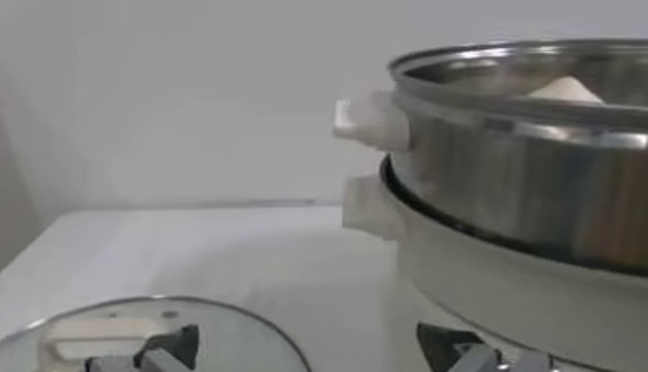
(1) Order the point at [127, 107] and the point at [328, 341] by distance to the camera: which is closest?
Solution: the point at [328, 341]
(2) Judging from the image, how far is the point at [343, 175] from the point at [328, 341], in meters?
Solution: 0.311 m
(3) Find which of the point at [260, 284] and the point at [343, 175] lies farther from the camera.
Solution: the point at [343, 175]
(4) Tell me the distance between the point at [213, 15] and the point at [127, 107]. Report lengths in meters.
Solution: 0.163 m
